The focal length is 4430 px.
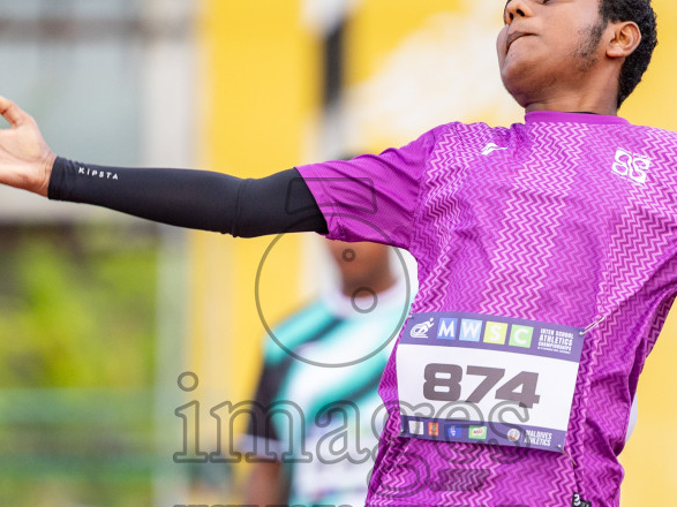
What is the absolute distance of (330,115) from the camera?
2578 centimetres

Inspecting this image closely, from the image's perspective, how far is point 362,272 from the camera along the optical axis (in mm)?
11502

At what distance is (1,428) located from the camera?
36.0 metres

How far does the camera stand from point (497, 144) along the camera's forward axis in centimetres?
754

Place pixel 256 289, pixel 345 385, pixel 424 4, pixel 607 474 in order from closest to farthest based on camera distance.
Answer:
1. pixel 607 474
2. pixel 345 385
3. pixel 256 289
4. pixel 424 4

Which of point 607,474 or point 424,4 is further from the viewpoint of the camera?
point 424,4

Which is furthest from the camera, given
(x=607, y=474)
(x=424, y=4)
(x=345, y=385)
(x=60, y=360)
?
(x=60, y=360)

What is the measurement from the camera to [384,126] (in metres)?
25.6

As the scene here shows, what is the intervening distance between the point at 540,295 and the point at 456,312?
16cm

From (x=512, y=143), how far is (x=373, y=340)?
13.0ft

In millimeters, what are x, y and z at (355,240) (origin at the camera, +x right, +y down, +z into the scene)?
(30, -23, 7776)

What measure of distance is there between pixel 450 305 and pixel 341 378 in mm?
4182

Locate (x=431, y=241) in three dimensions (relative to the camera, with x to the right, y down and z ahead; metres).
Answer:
(0.16, -0.02, 7.54)

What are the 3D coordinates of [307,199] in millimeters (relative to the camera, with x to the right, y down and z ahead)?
(-53, -92, 7598)

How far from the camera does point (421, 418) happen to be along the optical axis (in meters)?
7.25

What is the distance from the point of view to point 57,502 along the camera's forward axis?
85.2 feet

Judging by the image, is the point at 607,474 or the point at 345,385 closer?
the point at 607,474

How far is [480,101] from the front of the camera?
2504 centimetres

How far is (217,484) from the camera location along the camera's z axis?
24745 millimetres

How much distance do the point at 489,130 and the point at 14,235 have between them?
138ft

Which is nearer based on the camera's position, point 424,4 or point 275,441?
point 275,441

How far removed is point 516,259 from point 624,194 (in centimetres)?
23

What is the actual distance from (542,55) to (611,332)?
571 mm
